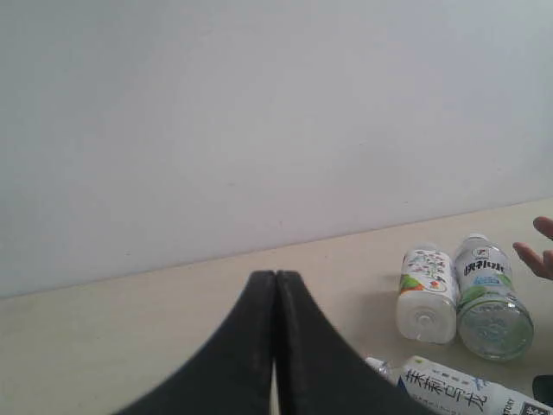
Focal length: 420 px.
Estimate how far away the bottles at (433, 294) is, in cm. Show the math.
True size ≈ 5.9 cm
Endpoints: (400, 293), (456, 296)
Size in the image = sqrt((456 - 400)^2 + (296 - 293)^2) = 56 px
Depth = focal length * true size / size in the image = 420 * 5.9 / 56 = 44.2 cm
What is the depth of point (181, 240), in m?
0.70
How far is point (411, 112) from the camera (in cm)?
74.8
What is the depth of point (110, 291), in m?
0.65
